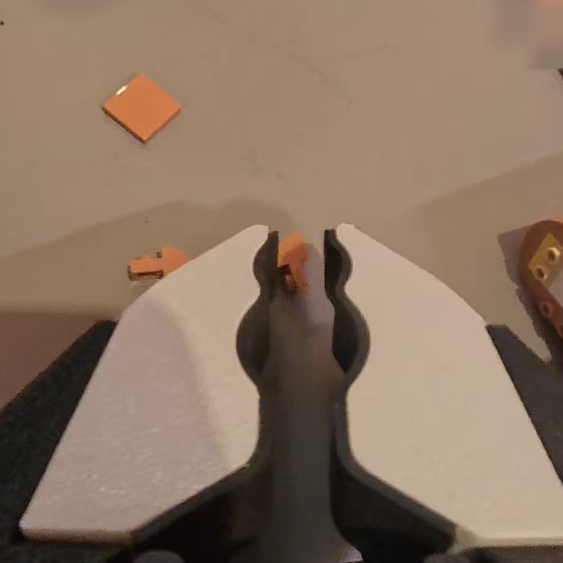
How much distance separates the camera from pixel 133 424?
0.077 m

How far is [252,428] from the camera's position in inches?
3.01

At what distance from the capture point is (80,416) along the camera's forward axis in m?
0.078

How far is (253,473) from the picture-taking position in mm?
71

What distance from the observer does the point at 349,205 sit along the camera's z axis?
16.9 cm

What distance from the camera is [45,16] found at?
0.548 ft

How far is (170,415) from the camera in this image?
3.10 inches
